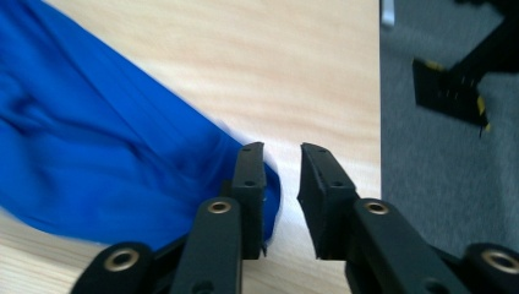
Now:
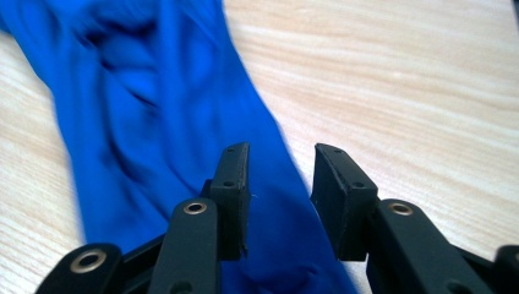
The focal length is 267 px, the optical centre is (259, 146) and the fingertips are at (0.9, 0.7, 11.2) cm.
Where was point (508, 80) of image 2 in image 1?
[360, 107]
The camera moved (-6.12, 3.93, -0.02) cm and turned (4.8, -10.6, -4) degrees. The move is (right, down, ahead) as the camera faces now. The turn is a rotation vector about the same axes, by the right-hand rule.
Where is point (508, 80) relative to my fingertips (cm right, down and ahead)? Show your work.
In image 1: (360, 107)
Lens distortion: small
Without the rotation = (360, 107) rotated by (-4.8, 10.6, 4) degrees = (422, 137)
Disparity in x = 422 - 508 = -86 px
Pixels from centre = 422 - 259 = 163 px
Depth = (focal length × move right - pixels from centre × move ahead) / disparity = (267 × (-6.12) - 163 × (-0.02)) / (-86) = (-1634.04 - (-3.26)) / (-86) = -1630.78 / (-86) = 19.0 cm
Right of the camera ≈ 17.9 cm
Down from the camera ≈ -4.8 cm
From the fingertips = (right, down, depth) - fingertips = (17.9, -4.8, 19.0) - (0.9, 0.7, 11.2) = (17.0, -5.5, 7.8) cm
Is that point where the fingertips would close? no
